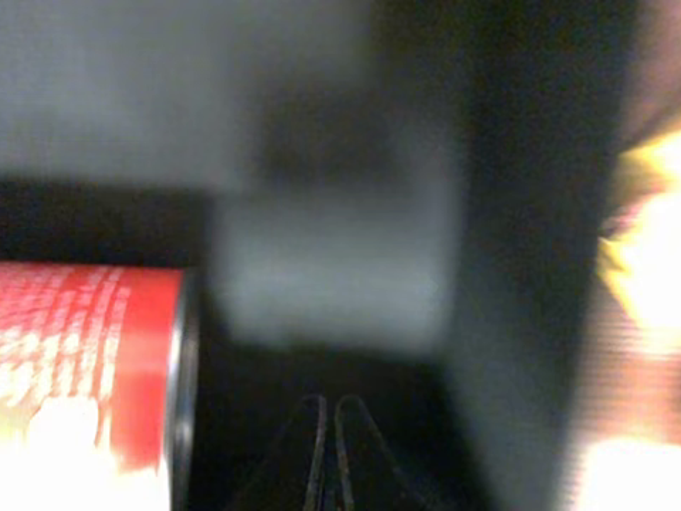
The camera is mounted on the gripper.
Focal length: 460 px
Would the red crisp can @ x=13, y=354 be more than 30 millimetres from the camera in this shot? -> Yes
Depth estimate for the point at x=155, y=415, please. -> 89 millimetres.
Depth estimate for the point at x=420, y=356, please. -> 176 millimetres.
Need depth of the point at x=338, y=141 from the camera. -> About 157 millimetres.
